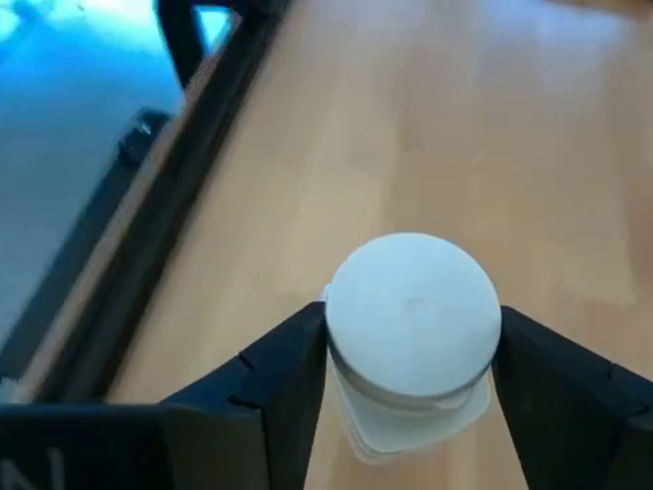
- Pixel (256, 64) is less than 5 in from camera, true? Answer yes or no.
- No
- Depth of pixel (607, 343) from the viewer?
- Close to 205 mm.
